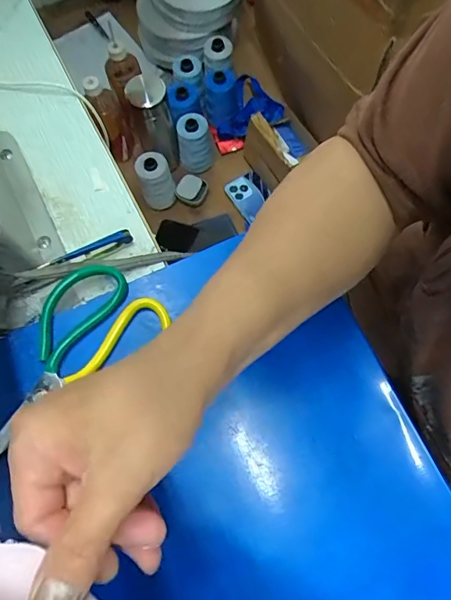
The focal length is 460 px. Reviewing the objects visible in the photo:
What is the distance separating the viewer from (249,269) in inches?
10.41

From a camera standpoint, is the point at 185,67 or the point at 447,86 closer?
the point at 447,86

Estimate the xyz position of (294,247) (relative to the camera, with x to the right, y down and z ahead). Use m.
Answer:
(0.042, -0.032, 0.279)

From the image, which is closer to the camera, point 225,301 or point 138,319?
point 225,301

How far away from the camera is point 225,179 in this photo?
90.7 centimetres

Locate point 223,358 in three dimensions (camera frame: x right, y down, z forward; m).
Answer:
(-0.001, 0.030, 0.232)

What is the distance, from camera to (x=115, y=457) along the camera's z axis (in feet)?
0.647

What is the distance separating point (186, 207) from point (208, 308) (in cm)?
68.5

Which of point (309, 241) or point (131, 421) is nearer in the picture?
point (131, 421)

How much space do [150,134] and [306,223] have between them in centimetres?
60.9

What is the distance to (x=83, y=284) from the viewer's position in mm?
433

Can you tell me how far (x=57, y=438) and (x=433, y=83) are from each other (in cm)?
27.1

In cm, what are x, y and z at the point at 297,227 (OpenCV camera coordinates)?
(4.5, -4.5, 28.4)

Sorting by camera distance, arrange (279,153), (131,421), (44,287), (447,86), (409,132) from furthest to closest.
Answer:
(279,153) > (44,287) > (409,132) > (447,86) > (131,421)

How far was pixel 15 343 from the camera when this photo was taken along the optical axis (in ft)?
1.295

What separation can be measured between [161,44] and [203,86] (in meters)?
0.116

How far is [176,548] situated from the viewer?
0.358 meters

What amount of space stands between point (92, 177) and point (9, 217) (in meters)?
0.094

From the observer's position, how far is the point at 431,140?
0.268 meters

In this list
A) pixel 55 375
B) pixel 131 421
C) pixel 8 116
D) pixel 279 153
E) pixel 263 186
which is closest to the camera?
pixel 131 421

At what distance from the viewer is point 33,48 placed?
56.1cm

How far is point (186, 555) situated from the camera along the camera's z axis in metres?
0.361

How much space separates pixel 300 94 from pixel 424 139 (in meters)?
0.644
